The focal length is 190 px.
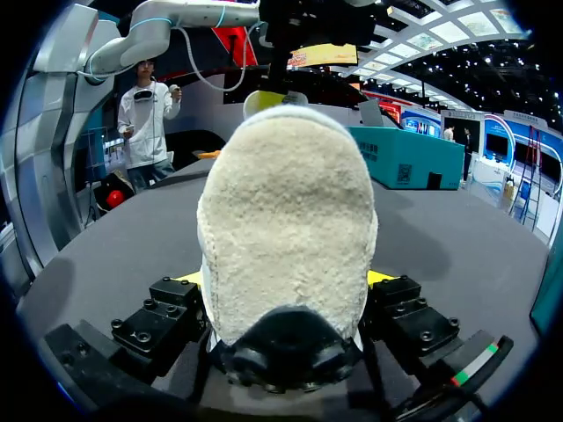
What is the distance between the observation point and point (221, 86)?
2193mm

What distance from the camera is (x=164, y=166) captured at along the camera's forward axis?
1253 millimetres

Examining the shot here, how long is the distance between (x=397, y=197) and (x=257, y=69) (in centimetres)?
264.6

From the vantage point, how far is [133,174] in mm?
1100

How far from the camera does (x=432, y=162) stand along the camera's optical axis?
351 millimetres

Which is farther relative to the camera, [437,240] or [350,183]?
[437,240]

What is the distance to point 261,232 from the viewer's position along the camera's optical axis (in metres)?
0.058

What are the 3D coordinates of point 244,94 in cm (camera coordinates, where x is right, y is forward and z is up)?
(-53.0, 223.4, 151.0)

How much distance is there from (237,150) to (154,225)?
251 mm

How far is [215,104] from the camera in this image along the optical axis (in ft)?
7.400

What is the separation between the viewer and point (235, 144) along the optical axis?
6.1 cm

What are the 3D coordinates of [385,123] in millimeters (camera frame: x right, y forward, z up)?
(1573, 2363, 1226)

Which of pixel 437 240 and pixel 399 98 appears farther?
pixel 399 98

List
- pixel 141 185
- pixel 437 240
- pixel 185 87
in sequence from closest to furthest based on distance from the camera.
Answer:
pixel 437 240, pixel 141 185, pixel 185 87

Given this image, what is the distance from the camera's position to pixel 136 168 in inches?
43.28

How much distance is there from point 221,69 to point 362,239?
9.783 ft

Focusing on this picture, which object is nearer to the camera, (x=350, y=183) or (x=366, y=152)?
(x=350, y=183)

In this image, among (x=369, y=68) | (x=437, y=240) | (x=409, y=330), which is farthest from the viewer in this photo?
(x=369, y=68)

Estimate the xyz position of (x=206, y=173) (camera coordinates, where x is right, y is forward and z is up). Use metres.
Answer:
(-0.234, 0.529, 0.091)

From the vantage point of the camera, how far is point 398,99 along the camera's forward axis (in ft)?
13.509

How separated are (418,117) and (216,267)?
6353 mm

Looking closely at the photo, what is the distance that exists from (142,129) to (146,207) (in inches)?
48.79

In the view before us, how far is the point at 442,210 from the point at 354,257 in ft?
1.154
